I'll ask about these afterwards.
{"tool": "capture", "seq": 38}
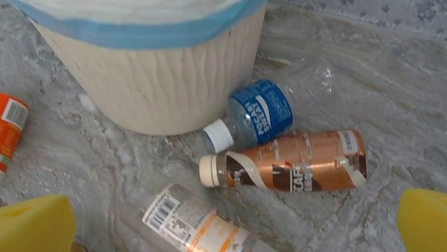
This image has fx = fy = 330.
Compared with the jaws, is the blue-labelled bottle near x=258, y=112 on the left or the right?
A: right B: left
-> A: right
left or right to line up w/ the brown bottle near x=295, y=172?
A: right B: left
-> A: right
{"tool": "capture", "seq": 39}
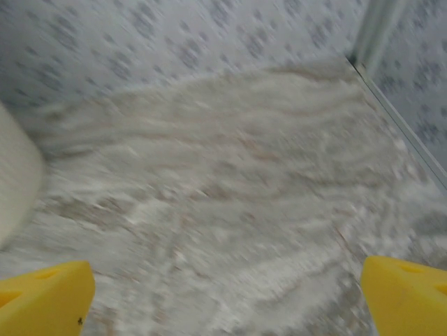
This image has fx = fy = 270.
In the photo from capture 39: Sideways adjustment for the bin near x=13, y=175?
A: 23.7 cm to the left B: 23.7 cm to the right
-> A: 23.7 cm to the left
